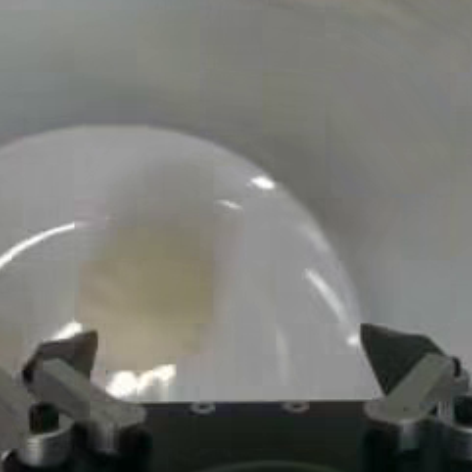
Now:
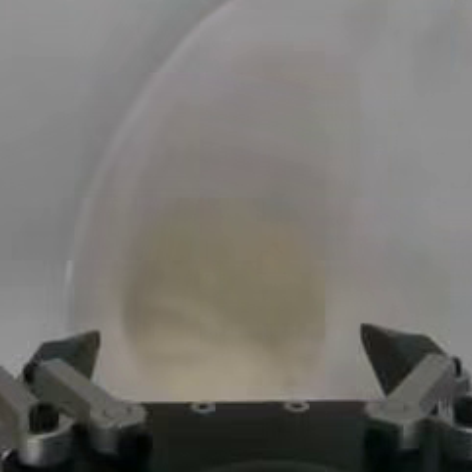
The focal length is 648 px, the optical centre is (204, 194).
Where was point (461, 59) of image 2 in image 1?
[136, 213]
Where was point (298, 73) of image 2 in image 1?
[10, 219]
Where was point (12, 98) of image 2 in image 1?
out of view
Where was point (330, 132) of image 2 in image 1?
[34, 261]
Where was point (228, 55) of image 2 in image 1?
out of view
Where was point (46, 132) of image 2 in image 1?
out of view
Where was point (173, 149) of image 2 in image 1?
out of view
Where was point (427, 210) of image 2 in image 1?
[109, 320]
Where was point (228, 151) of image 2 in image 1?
out of view
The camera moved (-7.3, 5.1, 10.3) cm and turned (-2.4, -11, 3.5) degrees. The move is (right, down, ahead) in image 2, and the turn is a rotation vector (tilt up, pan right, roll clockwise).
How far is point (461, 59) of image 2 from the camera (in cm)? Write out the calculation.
In image 1: (136, 213)
Lens distortion: small
Corrected for the turn = (136, 213) rotated by (2.4, 11, -3.5) degrees = (261, 186)
Disparity in x = 261 - 461 = -200 px
Pixels from centre = 261 - 204 = 57 px
Depth = (focal length * move right - pixels from centre * move ahead) / disparity = (648 * (-7.3) - 57 * 10.3) / (-200) = (-4730.4 - 587.1) / (-200) = -5317.5 / (-200) = 26.6 cm
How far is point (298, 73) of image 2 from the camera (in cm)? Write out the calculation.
In image 1: (10, 219)
Lens distortion: small
Corrected for the turn = (10, 219) rotated by (2.4, 11, -3.5) degrees = (141, 199)
Disparity in x = 141 - 298 = -157 px
Pixels from centre = 141 - 204 = -63 px
Depth = (focal length * move right - pixels from centre * move ahead) / disparity = (648 * (-7.3) - (-63) * 10.3) / (-157) = (-4730.4 - (-648.9)) / (-157) = -4081.5 / (-157) = 26.0 cm
